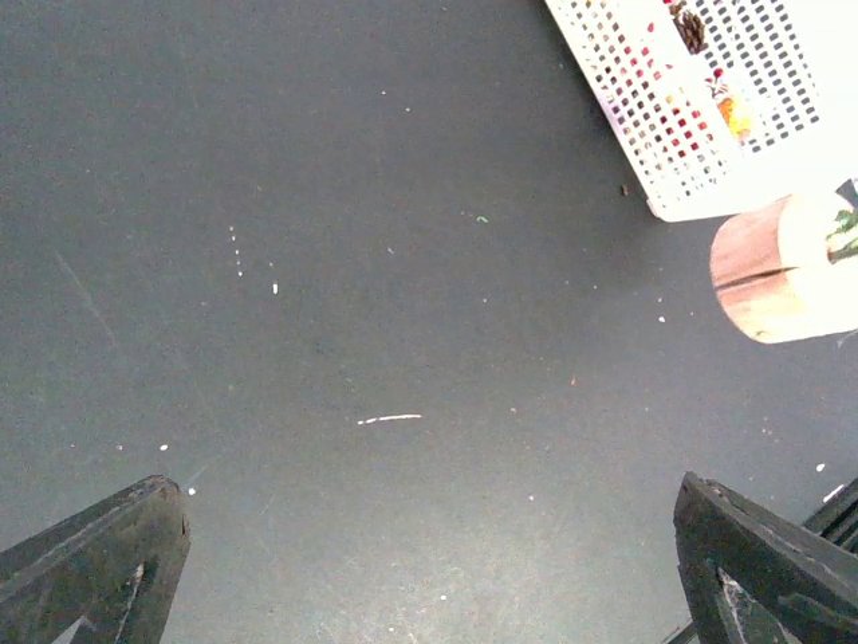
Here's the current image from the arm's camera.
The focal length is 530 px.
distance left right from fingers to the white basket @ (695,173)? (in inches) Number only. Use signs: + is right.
+8.4

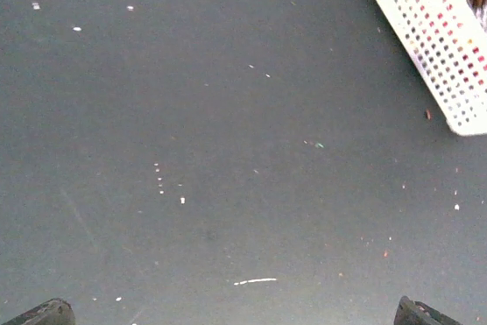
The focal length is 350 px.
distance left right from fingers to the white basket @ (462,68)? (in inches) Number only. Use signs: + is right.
+9.8

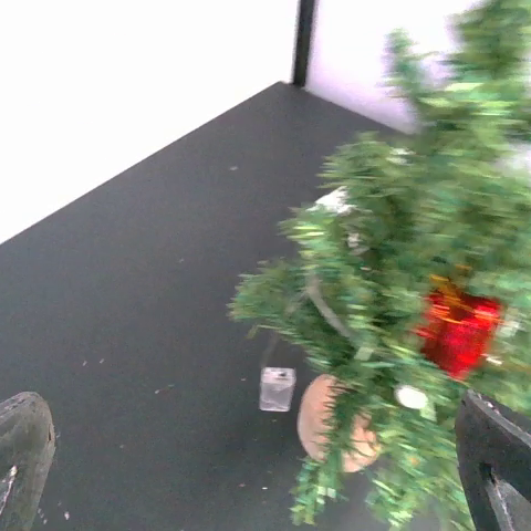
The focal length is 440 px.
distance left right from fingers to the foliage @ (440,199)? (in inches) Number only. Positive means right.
+3.2

